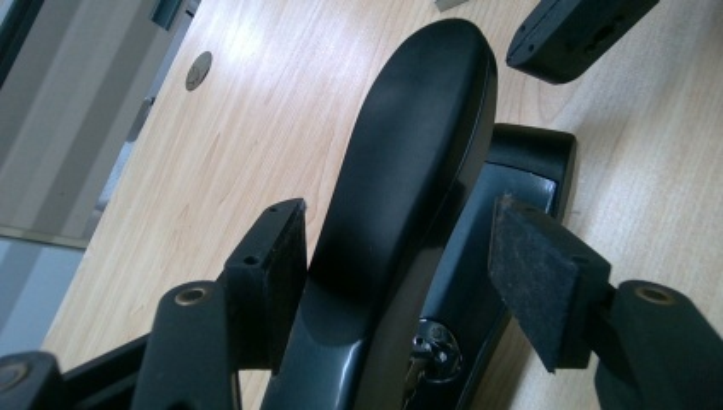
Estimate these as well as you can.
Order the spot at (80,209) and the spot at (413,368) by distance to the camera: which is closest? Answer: spot at (413,368)
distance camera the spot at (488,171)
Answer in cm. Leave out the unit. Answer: 16.6
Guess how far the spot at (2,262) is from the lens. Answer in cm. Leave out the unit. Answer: 108.1
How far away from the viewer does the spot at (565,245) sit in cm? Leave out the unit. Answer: 7.2
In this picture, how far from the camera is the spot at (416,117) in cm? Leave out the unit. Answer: 9.8
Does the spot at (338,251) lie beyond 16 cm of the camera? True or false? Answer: false
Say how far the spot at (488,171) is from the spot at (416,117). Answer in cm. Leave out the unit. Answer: 8.0
